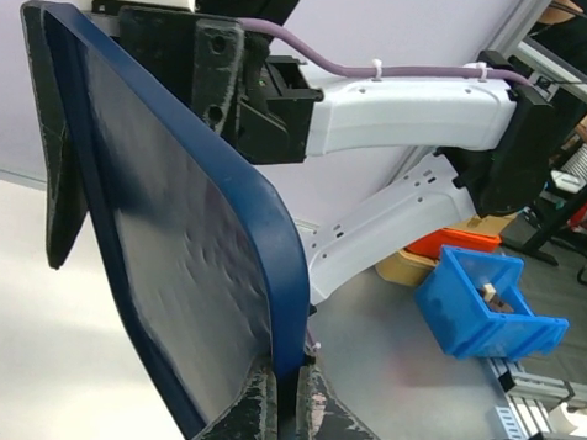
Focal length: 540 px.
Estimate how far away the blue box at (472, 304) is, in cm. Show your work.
True size ≈ 24.4 cm
Opposite edges: (416, 295), (568, 321)
Size in pixels = √((568 − 416)² + (321 − 295)²) = 154 px
Depth = focal length × true size / size in pixels = 540 × 24.4 / 154 = 85.6 cm
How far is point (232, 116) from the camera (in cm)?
28.2
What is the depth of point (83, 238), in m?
0.667
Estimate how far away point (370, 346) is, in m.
0.785
